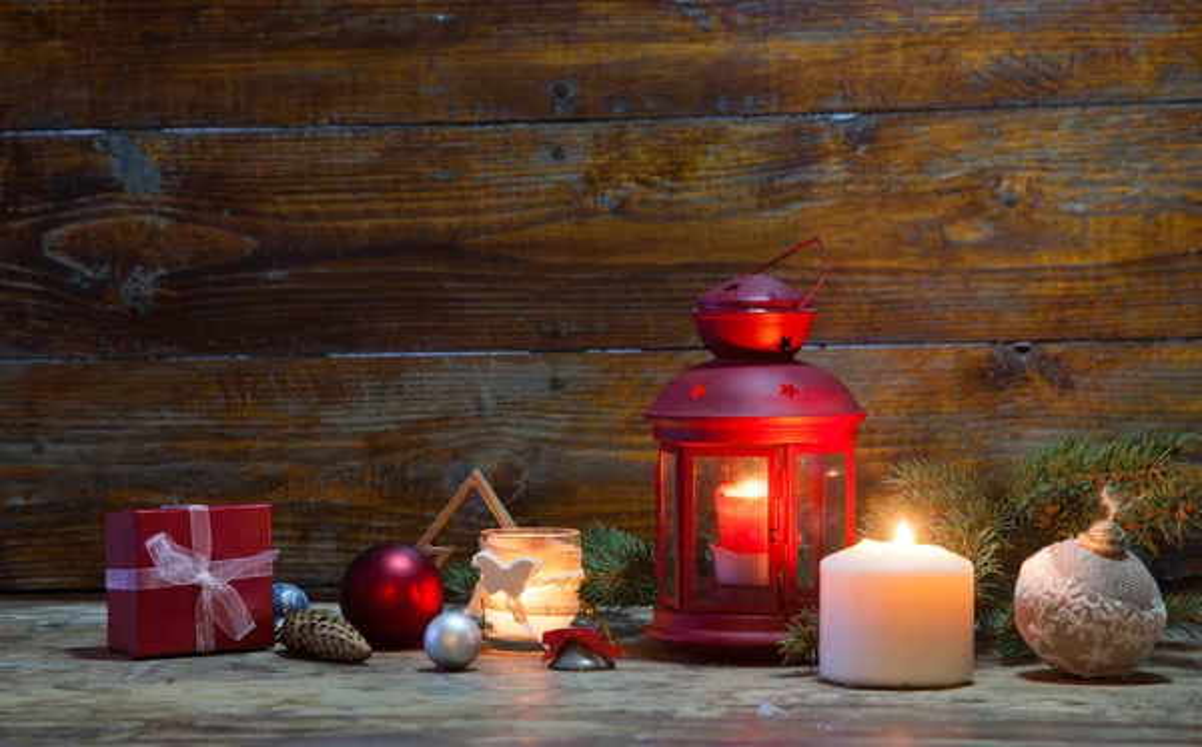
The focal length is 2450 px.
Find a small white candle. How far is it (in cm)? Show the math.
Position in the image: (896, 615)
Edges: (818, 611), (970, 619)
Size in pixels = sqrt((970 - 818)^2 + (619 - 611)^2) = 152 px
True size ≈ 7.5 cm
Depth = focal length * true size / size in pixels = 2450 * 7.5 / 152 = 120.9 cm
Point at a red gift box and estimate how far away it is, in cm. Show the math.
Position in the image: (189, 579)
Edges: (107, 585), (271, 571)
Size in pixels = sqrt((271 - 107)^2 + (585 - 571)^2) = 165 px
True size ≈ 8.7 cm
Depth = focal length * true size / size in pixels = 2450 * 8.7 / 165 = 129.2 cm
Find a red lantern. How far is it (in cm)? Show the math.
Position in the image: (752, 471)
Edges: (728, 647), (776, 259)
Size in pixels = sqrt((776 - 728)^2 + (647 - 259)^2) = 391 px
True size ≈ 20.6 cm
Depth = focal length * true size / size in pixels = 2450 * 20.6 / 391 = 129.1 cm
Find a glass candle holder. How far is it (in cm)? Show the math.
Position in the image: (537, 587)
Edges: (513, 647), (549, 527)
Size in pixels = sqrt((549 - 513)^2 + (647 - 527)^2) = 125 px
True size ≈ 6.8 cm
Depth = focal length * true size / size in pixels = 2450 * 6.8 / 125 = 133.3 cm
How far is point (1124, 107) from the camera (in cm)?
149.5
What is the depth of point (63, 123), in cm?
154.1
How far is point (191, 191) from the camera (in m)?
1.54
